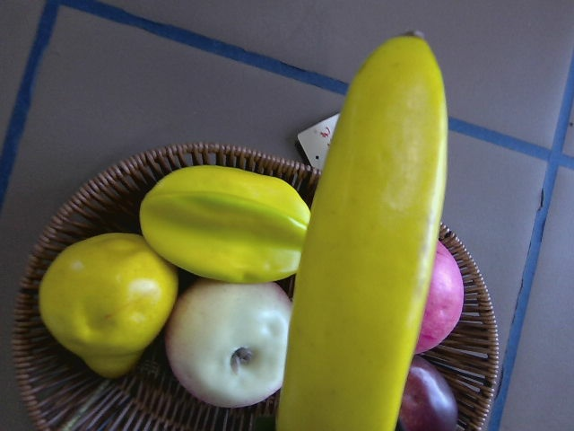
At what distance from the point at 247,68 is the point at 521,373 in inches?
13.05

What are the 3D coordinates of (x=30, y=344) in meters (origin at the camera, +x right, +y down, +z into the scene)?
(-0.152, 0.077, 0.244)

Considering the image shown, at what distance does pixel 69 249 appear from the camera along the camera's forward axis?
0.23 meters

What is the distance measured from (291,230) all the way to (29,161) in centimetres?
19.0

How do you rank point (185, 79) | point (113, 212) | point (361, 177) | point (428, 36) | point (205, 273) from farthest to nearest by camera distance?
1. point (428, 36)
2. point (185, 79)
3. point (113, 212)
4. point (205, 273)
5. point (361, 177)

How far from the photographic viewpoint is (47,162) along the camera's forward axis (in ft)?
0.93

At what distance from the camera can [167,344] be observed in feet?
0.76

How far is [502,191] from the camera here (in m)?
0.34

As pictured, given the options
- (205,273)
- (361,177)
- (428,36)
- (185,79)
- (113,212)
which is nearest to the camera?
(361,177)

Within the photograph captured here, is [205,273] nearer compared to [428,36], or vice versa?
[205,273]

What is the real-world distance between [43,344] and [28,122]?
0.15 m

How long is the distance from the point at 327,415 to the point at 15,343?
0.22 meters

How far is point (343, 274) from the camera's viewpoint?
0.322ft

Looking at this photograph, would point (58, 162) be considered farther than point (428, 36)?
No

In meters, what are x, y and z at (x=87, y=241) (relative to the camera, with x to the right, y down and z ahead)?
(-0.112, 0.016, 0.232)

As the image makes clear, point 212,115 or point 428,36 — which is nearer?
point 212,115

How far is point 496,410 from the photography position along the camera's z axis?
34.0 cm

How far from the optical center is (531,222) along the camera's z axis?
0.35 m

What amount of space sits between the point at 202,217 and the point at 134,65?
0.455ft

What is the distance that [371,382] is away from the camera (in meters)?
0.10

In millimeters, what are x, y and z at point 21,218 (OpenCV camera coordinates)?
(-182, 3, 282)

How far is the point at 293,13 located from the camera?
31.2 cm

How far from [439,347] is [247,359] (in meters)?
0.16
